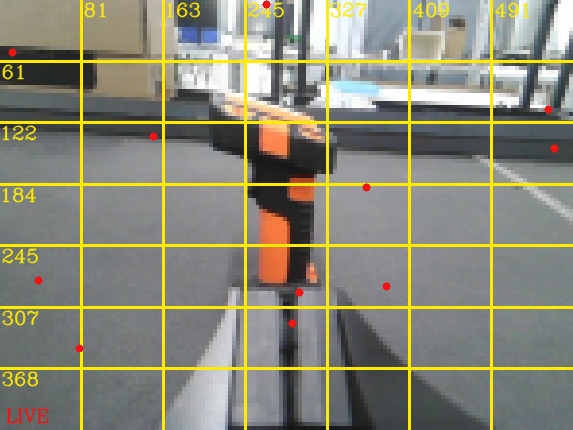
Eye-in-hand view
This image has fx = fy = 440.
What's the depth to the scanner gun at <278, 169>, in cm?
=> 34.7 cm
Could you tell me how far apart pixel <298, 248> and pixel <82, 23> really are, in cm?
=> 80.3 cm
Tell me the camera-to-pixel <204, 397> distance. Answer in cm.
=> 7.9 cm
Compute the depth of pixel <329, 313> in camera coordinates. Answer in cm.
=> 10.7 cm
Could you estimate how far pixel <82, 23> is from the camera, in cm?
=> 91.8 cm
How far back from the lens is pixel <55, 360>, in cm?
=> 32.6 cm
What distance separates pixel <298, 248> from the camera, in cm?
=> 37.8 cm
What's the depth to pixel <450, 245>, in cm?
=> 53.8 cm
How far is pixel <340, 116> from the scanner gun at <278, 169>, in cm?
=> 63.1 cm
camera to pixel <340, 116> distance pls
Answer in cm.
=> 94.5 cm
